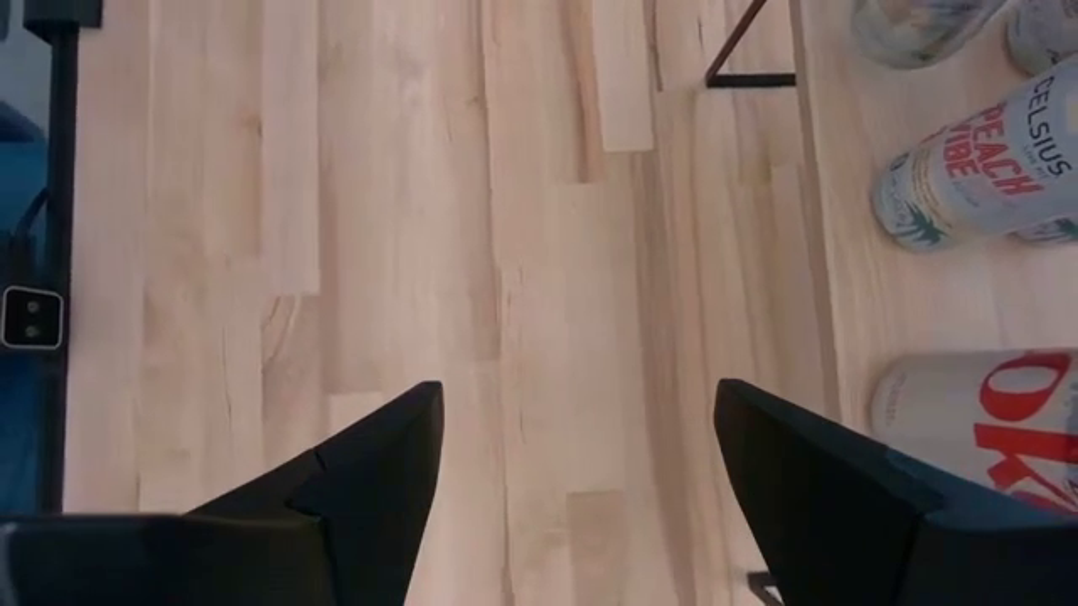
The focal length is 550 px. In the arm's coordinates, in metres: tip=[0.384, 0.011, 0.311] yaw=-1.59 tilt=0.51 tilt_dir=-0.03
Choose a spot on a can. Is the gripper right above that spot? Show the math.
Can: pixel (1041, 26)
Going straight down, the gripper lands at: (546, 393)
Offset right in the picture ≈ 0.254 m
Offset up in the picture ≈ 0.192 m
Picture right, in the arm's axes = (cos(yaw), sin(yaw)) = (cos(-1.59), sin(-1.59)) = (-0.019, -1.000)
Picture up, in the arm's axes = (-sin(yaw), cos(yaw)) = (1.000, -0.019)
Move = offset right · picture right + offset up · picture up = 0.254 · (-0.019, -1.000) + 0.192 · (1.000, -0.019) = (0.187, -0.258) m
Target = tip + move = (0.384, 0.011) + (0.187, -0.258) = (0.571, -0.247) m
Length of the move = √(0.187² + (-0.258)²) = 0.319 m
Lined up (within 0.02 m)? 0.319 ≥ 0.02, so no
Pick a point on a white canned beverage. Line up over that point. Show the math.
White canned beverage: pixel (979, 184)
Going straight down, the gripper lands at: (546, 393)
Offset right in the picture ≈ 0.174 m
Offset up in the picture ≈ 0.087 m
Picture right, in the arm's axes = (cos(yaw), sin(yaw)) = (cos(-1.59), sin(-1.59)) = (-0.019, -1.000)
Picture up, in the arm's axes = (-sin(yaw), cos(yaw)) = (1.000, -0.019)
Move = offset right · picture right + offset up · picture up = 0.174 · (-0.019, -1.000) + 0.087 · (1.000, -0.019) = (0.084, -0.176) m
Target = tip + move = (0.384, 0.011) + (0.084, -0.176) = (0.468, -0.165) m
Length of the move = √(0.084² + (-0.176)²) = 0.195 m
Lined up before moving (within 0.02 m)? 0.195 ≥ 0.02, so no
